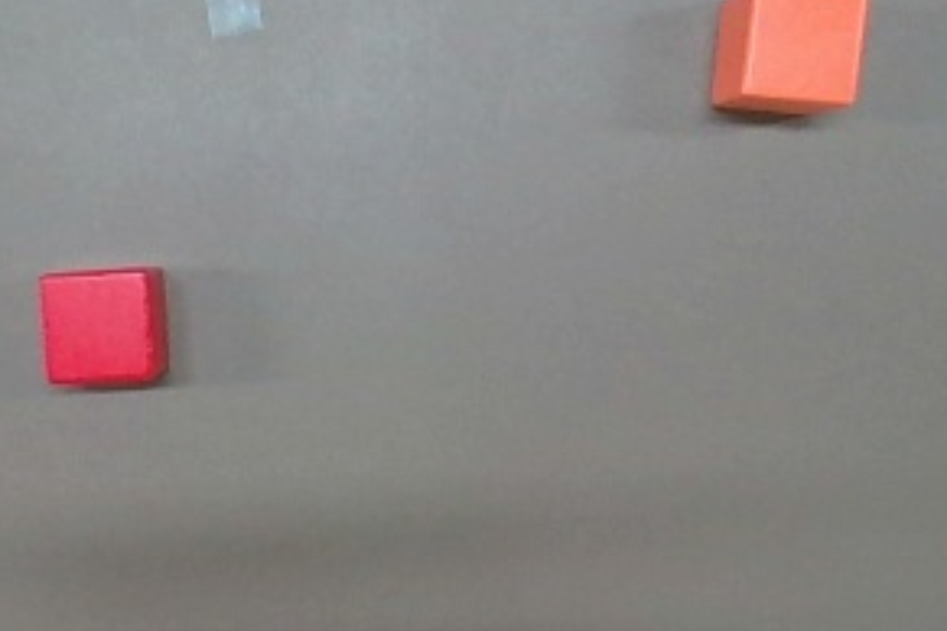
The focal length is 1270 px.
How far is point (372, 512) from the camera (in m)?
0.61
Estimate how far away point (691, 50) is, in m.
0.58
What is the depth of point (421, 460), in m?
0.61
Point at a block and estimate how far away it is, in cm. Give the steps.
Pixel: (789, 27)
Endpoints: (716, 40), (859, 54)
Apparent span = sqrt((859 - 716)^2 + (54 - 40)^2) = 144 px
Physical span ≈ 6.0 cm
Distance from the camera = focal length * physical span / apparent span = 1270 * 6.0 / 144 = 52.9 cm
